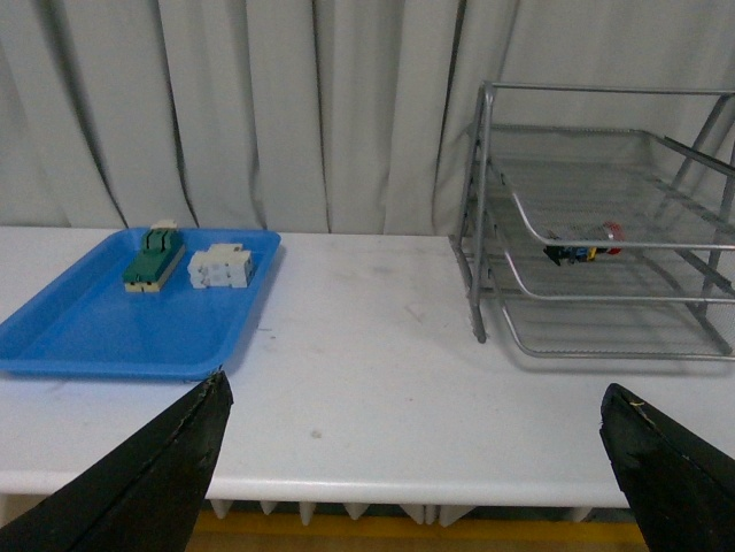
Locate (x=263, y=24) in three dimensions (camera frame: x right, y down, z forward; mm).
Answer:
(-129, -322, 569)

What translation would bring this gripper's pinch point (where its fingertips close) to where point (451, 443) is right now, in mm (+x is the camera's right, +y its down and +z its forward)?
(66, 121, 304)

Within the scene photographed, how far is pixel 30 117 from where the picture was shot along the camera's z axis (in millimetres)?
641

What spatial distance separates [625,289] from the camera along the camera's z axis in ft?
2.049

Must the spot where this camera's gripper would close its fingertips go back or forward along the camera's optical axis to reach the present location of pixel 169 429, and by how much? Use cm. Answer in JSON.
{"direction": "back", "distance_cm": 2.3}

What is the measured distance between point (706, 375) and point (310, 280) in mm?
484

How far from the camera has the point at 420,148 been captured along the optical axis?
0.653 metres

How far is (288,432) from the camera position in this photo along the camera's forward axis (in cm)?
41.1

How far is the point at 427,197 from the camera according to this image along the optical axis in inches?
27.56

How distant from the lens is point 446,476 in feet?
1.239

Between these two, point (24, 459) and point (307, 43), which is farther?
point (307, 43)

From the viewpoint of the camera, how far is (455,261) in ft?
2.275

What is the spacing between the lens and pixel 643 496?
3.32 inches

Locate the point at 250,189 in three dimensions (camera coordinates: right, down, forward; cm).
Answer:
(-17.9, -14.4, 70.6)

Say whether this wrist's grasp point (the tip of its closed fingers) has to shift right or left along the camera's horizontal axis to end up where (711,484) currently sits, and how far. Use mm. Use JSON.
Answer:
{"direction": "right", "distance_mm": 44}

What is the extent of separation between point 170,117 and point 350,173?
10.52 inches

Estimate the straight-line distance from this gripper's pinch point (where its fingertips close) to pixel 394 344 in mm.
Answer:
424

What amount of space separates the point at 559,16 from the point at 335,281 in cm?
44.4

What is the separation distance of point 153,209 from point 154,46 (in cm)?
24.2

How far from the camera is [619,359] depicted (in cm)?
50.8

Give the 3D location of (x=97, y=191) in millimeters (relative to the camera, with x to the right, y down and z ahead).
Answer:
(-422, -143, 711)

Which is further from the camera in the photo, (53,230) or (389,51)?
(53,230)

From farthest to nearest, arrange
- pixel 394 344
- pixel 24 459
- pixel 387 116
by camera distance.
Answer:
pixel 387 116
pixel 394 344
pixel 24 459

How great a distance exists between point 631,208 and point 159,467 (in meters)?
0.726

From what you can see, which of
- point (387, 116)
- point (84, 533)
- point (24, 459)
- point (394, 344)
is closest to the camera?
point (84, 533)

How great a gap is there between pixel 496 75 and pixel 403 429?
47.3 centimetres

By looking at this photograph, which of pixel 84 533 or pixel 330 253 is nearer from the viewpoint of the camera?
pixel 84 533
